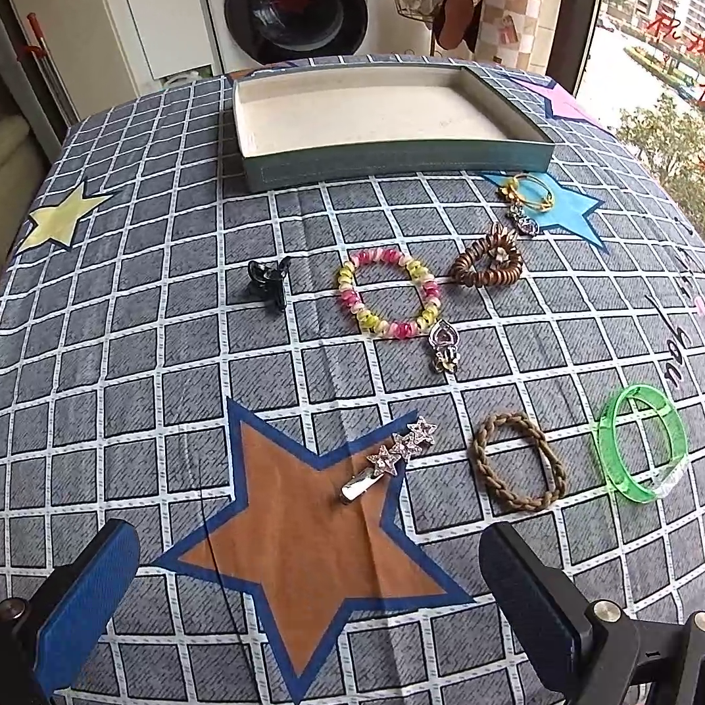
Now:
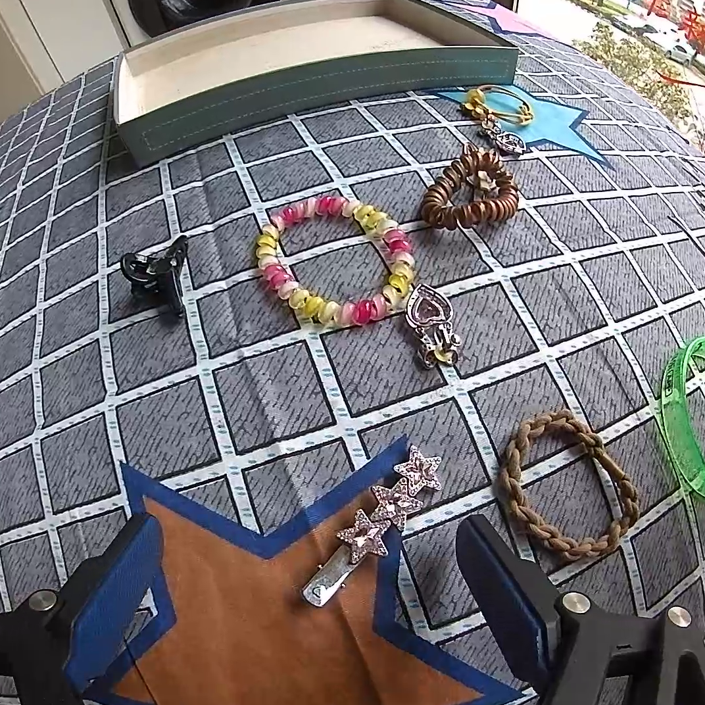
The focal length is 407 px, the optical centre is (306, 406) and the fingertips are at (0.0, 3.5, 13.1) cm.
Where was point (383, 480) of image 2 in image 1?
[399, 431]
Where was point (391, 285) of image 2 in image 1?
[423, 317]
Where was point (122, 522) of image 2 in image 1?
[221, 436]
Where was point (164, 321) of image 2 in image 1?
[269, 311]
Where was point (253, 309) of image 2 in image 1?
[332, 316]
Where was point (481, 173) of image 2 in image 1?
[499, 249]
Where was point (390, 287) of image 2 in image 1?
[422, 318]
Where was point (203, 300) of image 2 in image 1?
[298, 303]
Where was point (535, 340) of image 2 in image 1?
[511, 367]
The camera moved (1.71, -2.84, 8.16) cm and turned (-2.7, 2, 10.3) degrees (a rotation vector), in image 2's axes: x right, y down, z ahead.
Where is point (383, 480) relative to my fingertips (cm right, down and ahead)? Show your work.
Same point in image 1: (399, 431)
Lens distortion: small
With the camera's turn undone = (399, 431) rotated by (2.7, -2, -10.3) degrees = (385, 396)
Shift in y = 396 - 480 = -84 px
Pixels from centre = 396 - 406 = -10 px
Depth = (focal length * move down - pixels from centre * move ahead) / shift = (407 * (-2.84) - (-10) * 8.16) / (-84) = (-1155.88 - (-81.6)) / (-84) = -1074.28 / (-84) = 12.8 cm
Right of the camera = (x - centre x) * depth / focal length = (383 - 306) * 12.8 / 407 = 2.4 cm
Down from the camera = (y - centre y) * depth / focal length = (480 - 406) * 12.8 / 407 = 2.3 cm
Offset = (right, down, depth) - fingertips = (2.4, 2.3, 12.8) - (0.0, 3.5, 13.1) = (2.4, -1.2, -0.3) cm
Would the fingertips close on that exact spot? maybe
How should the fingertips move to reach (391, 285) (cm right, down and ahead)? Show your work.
Same point in image 1: (423, 317)
Lens distortion: small
With the camera's turn undone = (423, 317) rotated by (2.7, -2, -10.3) degrees = (390, 279)
Shift in y = 279 - 285 = -6 px, too small to triangulate
Depth by eye: about 15.0 cm
Right of the camera: about 3.3 cm
Down from the camera: about -4.6 cm
Offset = (right, down, depth) - fingertips = (3.3, -4.6, 15.0) - (0.0, 3.5, 13.1) = (3.3, -8.1, 1.9) cm
Would the fingertips close on that exact spot? no
